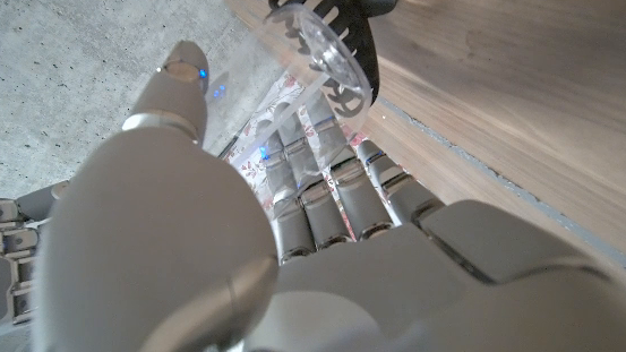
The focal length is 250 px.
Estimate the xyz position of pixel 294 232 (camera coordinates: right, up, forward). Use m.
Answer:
(-0.009, -0.024, 0.117)

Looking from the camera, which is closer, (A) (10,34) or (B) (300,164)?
(B) (300,164)

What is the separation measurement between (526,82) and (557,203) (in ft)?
0.342

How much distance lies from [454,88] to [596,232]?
12.0cm

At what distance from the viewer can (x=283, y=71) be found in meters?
0.118

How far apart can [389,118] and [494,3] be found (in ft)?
0.735

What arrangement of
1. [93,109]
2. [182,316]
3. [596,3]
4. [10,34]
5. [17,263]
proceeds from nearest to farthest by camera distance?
[182,316] < [596,3] < [17,263] < [10,34] < [93,109]

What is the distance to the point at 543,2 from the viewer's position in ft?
0.286

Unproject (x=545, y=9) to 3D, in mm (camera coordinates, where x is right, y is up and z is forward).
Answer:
(75, 49, 89)

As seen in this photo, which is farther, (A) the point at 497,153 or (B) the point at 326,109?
(A) the point at 497,153

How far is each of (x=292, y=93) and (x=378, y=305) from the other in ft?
0.305

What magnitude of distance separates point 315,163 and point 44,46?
2.478 ft

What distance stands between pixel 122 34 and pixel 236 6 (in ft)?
0.926

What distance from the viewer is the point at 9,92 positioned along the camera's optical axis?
0.524m

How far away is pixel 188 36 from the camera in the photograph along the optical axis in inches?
26.36

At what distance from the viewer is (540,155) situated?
0.493ft

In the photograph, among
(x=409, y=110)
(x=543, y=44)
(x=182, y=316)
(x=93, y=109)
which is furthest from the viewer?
(x=93, y=109)

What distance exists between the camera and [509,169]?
7.45 inches

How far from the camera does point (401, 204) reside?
0.111m

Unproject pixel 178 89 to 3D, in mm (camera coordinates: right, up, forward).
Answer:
(-46, 27, 84)

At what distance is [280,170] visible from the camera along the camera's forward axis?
0.129m

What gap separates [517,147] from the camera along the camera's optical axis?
0.161m

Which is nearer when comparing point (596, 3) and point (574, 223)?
point (596, 3)
